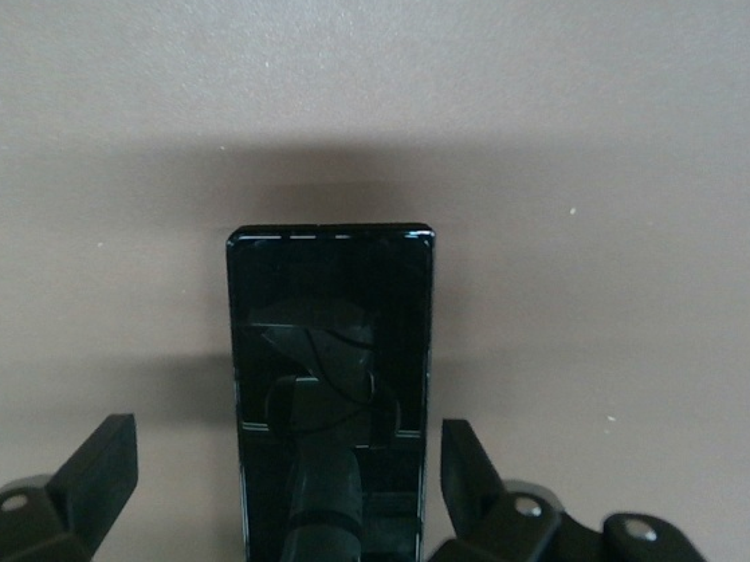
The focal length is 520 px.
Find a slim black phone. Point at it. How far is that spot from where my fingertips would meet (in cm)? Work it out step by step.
Where the fingertips would meet: pixel (293, 431), depth ≈ 16.4 cm
Slim black phone: pixel (329, 299), depth ≈ 17.7 cm
Forward = object depth − fingertip depth = 17.7 − 16.4 = 1.3 cm
Right of the fingertips ≈ 1.1 cm
Down from the fingertips ≈ -4.0 cm
Straight-line distance = √(forward² + right² + down²) = √(1.3² + 1.1² + (-4.0)²) = 4.3 cm
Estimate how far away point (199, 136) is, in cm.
17.6
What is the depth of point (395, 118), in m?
0.175
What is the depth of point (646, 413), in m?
0.203
